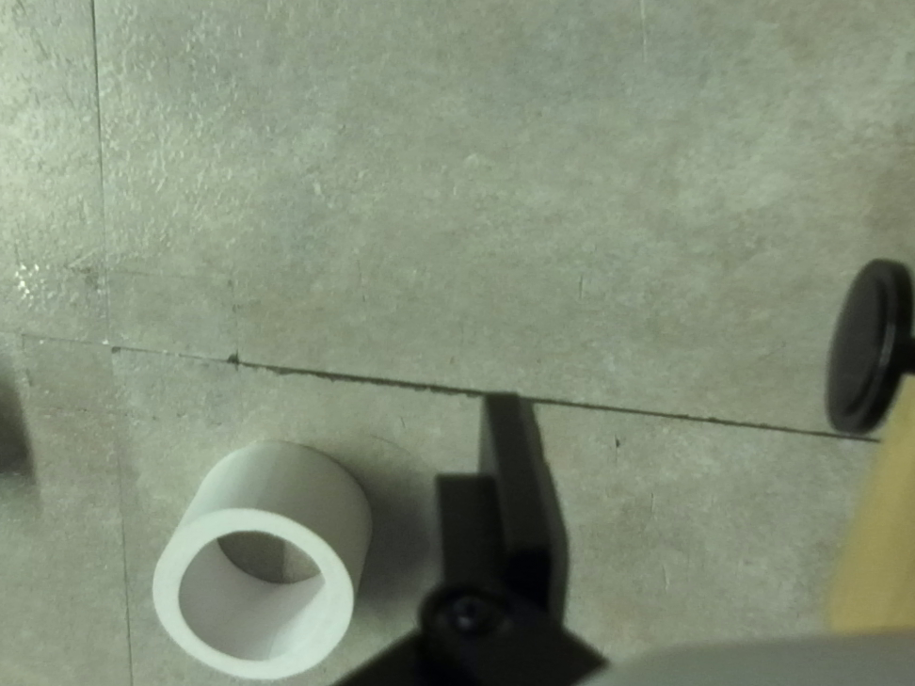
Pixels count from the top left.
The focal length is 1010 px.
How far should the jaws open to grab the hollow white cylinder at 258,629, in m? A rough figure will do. 0.06 m
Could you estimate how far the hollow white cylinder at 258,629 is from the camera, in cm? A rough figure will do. 33 cm
